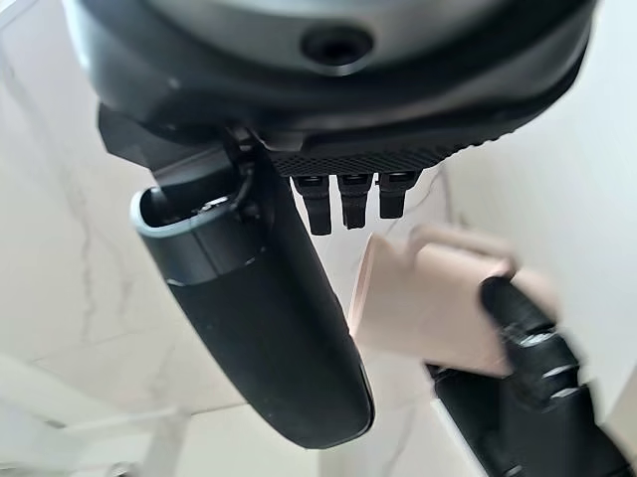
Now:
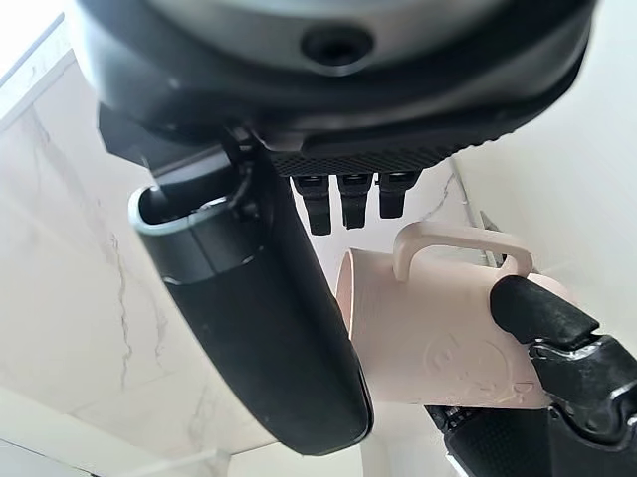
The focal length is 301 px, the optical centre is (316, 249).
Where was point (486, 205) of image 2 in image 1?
[466, 206]
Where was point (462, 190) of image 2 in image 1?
[445, 190]
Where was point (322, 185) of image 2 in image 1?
on the gripper
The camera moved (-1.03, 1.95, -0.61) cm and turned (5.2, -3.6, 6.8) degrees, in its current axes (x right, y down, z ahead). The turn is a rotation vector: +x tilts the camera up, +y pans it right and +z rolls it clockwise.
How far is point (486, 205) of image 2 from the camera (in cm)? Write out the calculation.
Match in image 1: (466, 206)
Lens distortion: small
Without the rotation = (466, 206) rotated by (-5.2, 3.6, -6.8) degrees = (484, 214)
Parallax in y = 214 - 205 = 9 px, too small to triangulate
Estimated depth ≈ 58.1 cm
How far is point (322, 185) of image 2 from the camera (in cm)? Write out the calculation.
Match in image 1: it moves with the camera, so can't triangulate
Estimated depth ≈ 12.9 cm
